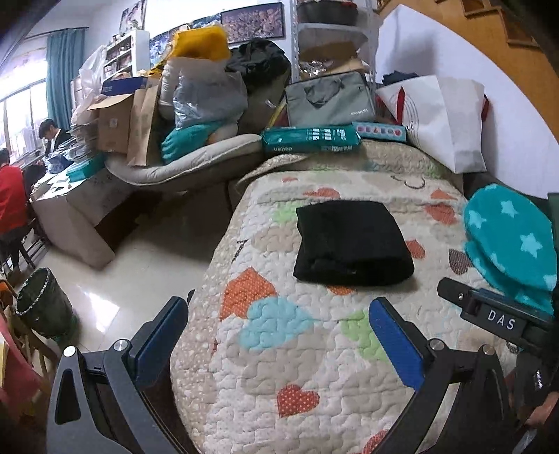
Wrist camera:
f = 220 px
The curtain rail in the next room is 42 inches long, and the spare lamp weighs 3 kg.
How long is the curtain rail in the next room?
42 inches
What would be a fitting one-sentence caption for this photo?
Robot grippers reach toward a patchwork-covered bed in a cluttered room.
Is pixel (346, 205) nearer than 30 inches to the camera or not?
yes
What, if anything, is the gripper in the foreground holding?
Nothing
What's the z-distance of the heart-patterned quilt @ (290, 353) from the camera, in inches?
~9.3 inches
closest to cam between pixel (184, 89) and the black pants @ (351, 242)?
the black pants @ (351, 242)
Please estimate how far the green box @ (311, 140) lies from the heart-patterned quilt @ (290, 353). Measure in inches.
~24.6 inches
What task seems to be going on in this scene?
A robot seems to be getting ready to handle or tidy the items on a bed.
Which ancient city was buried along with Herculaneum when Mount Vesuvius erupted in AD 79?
Pompeii
